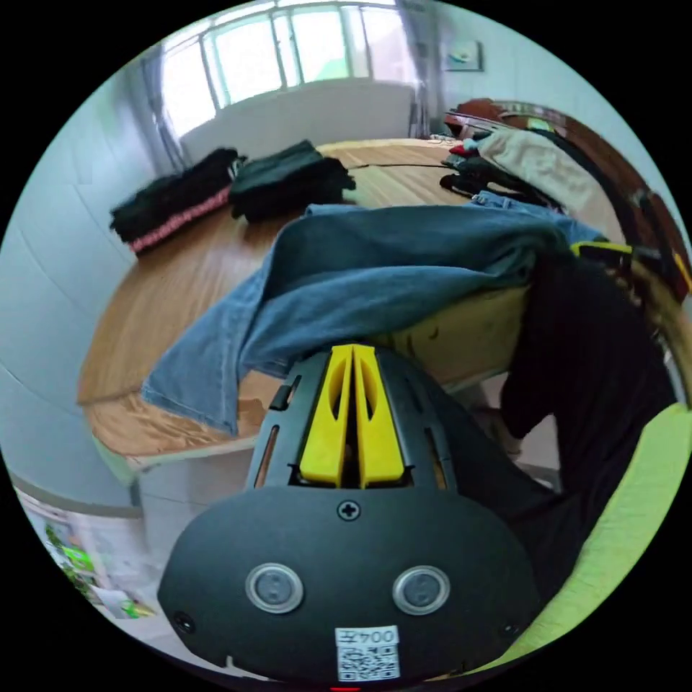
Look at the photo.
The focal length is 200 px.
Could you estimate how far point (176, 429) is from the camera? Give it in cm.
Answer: 35.5cm
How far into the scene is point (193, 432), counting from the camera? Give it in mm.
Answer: 366mm
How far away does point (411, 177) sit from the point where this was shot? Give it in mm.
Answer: 641mm
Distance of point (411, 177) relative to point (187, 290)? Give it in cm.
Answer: 92.7cm
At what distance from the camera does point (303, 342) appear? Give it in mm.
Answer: 259mm
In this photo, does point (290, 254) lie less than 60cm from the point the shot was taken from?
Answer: yes
